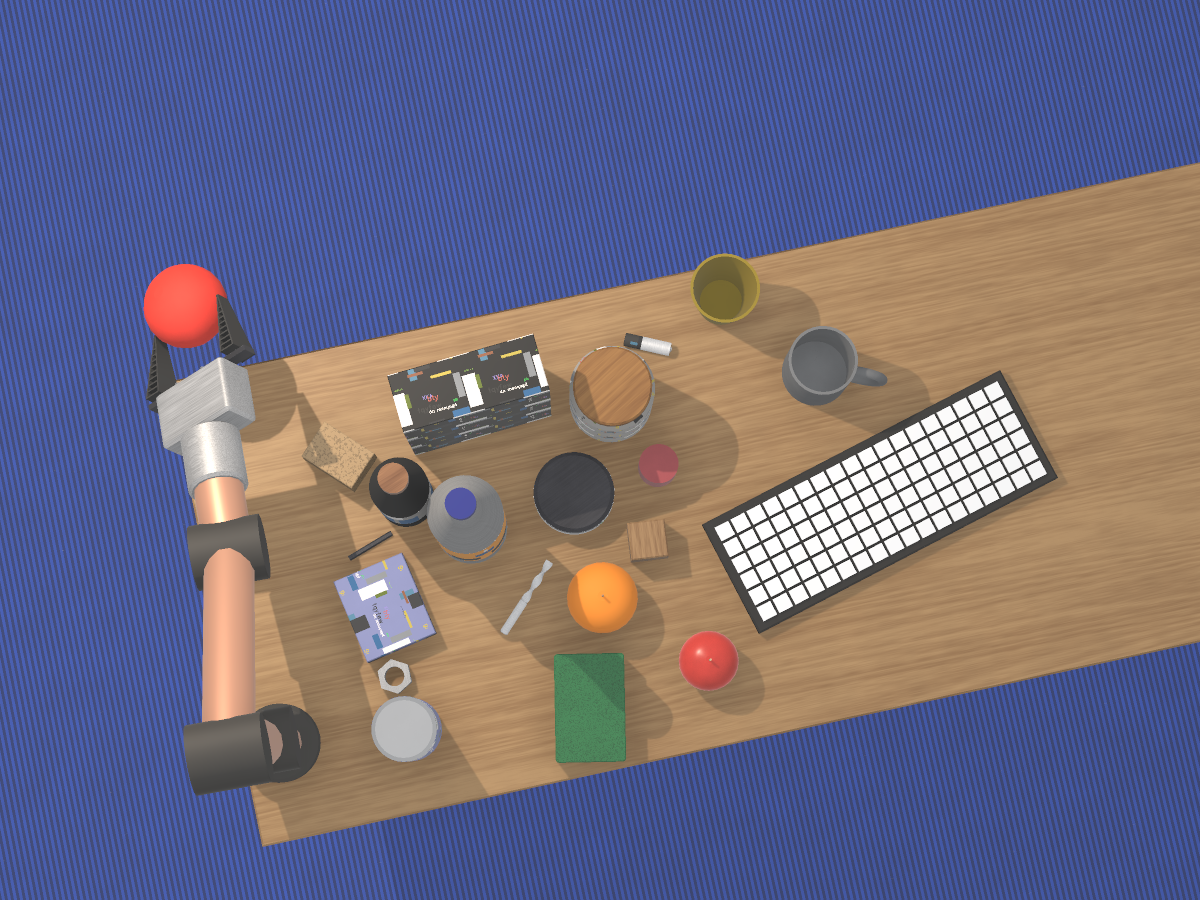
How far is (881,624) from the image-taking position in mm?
2935

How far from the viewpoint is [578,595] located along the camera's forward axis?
287.3 cm

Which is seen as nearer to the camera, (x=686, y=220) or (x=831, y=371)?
(x=831, y=371)

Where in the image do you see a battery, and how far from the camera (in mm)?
(647, 344), 2949 mm

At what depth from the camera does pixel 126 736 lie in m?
3.827

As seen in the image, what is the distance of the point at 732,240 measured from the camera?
12.828ft

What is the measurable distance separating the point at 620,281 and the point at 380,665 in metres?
1.113

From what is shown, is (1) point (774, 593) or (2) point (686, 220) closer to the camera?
(1) point (774, 593)

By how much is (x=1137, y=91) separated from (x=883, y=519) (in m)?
1.252

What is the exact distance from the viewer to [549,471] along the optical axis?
2913mm

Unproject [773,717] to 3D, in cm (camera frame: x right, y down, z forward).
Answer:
(18.3, 28.2, 292.3)

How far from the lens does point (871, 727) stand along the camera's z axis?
12.598ft

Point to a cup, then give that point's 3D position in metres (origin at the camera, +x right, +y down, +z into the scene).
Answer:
[725,288], at (0.134, -0.173, 2.967)

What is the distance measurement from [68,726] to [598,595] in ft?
4.036

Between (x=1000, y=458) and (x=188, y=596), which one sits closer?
(x=1000, y=458)

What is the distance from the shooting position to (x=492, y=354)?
107.99 inches

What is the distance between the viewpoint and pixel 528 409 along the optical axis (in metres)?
2.840

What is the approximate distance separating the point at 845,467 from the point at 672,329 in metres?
0.236

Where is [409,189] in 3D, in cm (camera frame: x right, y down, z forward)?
(-26.9, -36.7, 391.3)
